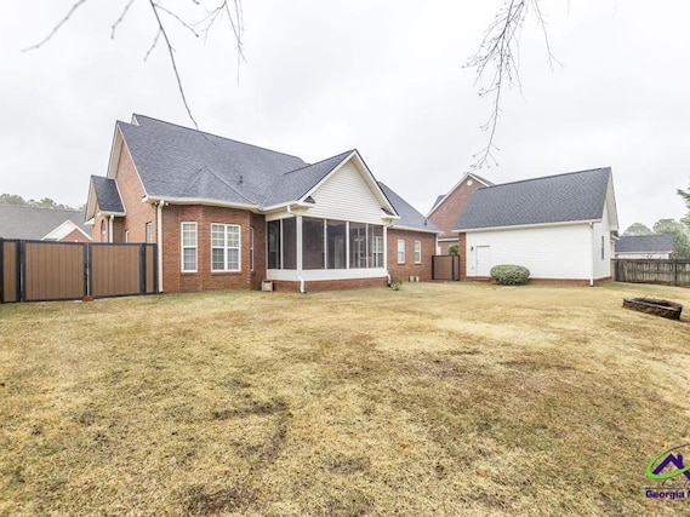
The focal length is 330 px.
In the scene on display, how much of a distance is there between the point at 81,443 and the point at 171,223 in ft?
35.7

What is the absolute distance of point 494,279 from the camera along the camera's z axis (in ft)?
63.0

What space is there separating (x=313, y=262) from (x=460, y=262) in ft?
38.2

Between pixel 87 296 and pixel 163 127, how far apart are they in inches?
364

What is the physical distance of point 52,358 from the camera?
14.6 feet

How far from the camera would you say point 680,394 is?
371cm

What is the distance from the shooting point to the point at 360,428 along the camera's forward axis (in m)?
2.74

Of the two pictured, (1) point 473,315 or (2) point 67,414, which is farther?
(1) point 473,315

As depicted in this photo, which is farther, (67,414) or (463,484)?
(67,414)

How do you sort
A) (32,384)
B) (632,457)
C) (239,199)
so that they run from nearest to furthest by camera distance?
(632,457) → (32,384) → (239,199)

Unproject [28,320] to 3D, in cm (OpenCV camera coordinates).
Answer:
(-696, 137, 699)

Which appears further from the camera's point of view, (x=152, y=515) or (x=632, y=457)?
(x=632, y=457)

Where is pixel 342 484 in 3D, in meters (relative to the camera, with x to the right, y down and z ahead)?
(-0.02, 1.39, 2.04)

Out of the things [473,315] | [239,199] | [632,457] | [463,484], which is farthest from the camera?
[239,199]

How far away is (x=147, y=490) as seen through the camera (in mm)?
1920

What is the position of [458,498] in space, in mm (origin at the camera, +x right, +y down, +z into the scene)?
(656, 1395, 1955)

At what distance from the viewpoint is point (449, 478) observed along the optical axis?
2131 mm

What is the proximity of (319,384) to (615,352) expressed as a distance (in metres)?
4.64

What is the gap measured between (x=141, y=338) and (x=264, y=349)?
241cm

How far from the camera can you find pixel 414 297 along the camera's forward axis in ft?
40.1

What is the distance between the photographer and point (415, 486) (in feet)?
6.72

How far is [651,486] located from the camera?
2.17 metres

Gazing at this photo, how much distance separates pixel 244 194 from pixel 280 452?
42.2 ft
